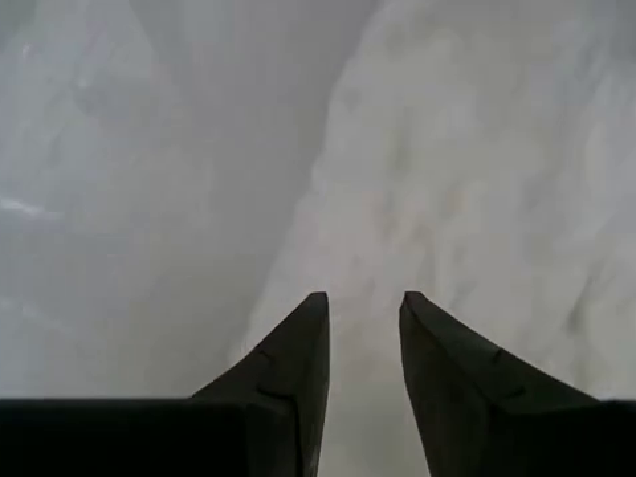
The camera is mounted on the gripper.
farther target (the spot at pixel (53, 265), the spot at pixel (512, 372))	the spot at pixel (53, 265)
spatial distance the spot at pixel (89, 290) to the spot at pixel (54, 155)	7.8 cm
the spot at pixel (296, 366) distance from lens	6.6 cm
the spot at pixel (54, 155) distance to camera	22.1 cm
